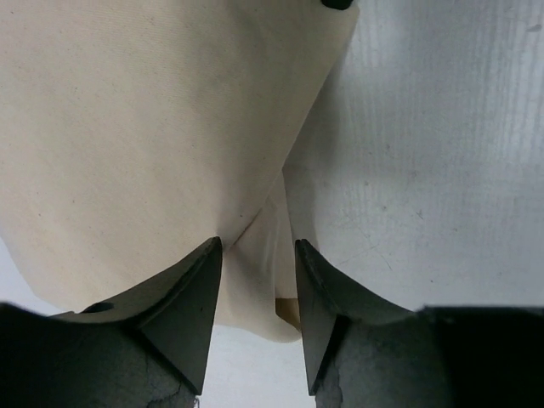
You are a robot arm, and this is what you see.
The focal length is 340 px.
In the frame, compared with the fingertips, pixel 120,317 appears lower.
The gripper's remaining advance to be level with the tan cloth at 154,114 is 0.050 m.
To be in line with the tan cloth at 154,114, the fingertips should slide 0.050 m left.
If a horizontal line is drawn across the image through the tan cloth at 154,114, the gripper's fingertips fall below it.
